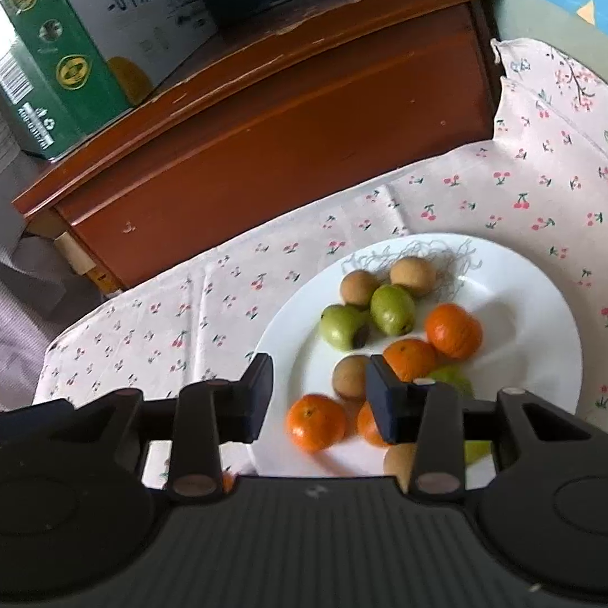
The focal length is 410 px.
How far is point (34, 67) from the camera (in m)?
0.256
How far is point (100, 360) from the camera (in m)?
0.377
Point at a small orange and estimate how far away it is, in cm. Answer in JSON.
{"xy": [316, 418], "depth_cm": 21.1}
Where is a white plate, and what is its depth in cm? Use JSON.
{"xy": [531, 338], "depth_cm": 20.9}
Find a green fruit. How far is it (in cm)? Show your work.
Location: (393, 310)
Opposite edges: (370, 310), (414, 310)
Apparent span = 414 - 370 = 44 px
Real span ≈ 2.7 cm
Depth = focal length × real span / apparent span = 410 × 2.7 / 44 = 25.2 cm
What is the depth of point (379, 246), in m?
0.302
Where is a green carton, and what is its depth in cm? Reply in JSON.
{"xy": [78, 18], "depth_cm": 23.8}
